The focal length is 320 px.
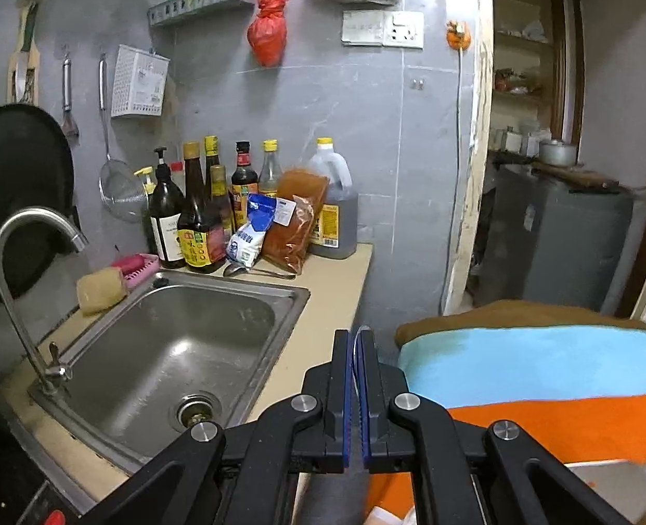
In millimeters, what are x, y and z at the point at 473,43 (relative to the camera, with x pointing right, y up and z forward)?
(304, 463, 502)

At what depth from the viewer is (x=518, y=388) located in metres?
0.326

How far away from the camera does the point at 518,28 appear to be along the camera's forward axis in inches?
51.31

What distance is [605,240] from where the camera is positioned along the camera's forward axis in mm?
908

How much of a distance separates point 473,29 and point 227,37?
0.566m

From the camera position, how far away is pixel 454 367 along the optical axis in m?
0.381

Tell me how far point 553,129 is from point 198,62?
189.1 cm

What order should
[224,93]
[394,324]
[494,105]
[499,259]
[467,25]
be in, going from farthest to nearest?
[494,105]
[499,259]
[394,324]
[224,93]
[467,25]

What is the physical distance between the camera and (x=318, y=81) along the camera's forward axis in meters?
0.620

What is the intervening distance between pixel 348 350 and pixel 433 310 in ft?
2.486

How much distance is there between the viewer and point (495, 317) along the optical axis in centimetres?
46.9

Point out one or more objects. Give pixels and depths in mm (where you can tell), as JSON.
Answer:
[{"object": "black pan", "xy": [4, 186]}, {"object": "doorway", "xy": [566, 129], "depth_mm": 1373}, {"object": "steel sink", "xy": [176, 342], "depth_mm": 624}, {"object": "spoon", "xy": [254, 270], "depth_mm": 653}]

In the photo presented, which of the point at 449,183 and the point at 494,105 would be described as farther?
the point at 494,105

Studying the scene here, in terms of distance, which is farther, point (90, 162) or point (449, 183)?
point (449, 183)

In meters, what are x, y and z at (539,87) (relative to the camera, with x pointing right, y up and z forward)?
(1.320, 1.095, 1.428)

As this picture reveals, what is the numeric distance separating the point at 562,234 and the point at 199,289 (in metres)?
1.183

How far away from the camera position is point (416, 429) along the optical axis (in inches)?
2.70

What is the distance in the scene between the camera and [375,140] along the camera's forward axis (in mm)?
653
